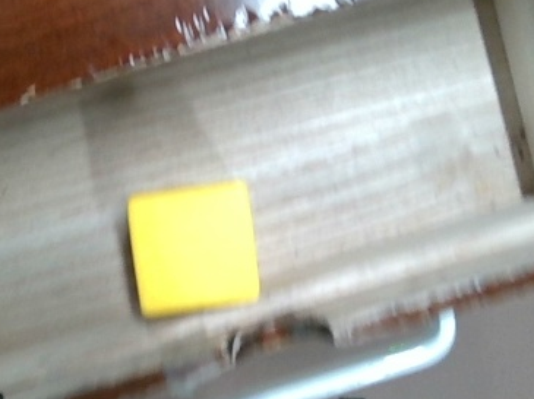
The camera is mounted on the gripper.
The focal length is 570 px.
The yellow block width? [millimetres] Answer in JSON.
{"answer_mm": 48}

How far off is the drawer from whoever took this picture? [millimetres] Answer in JSON.
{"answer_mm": 275}

The yellow block is how far from the camera? [millimetres] Answer in JSON.
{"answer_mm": 228}

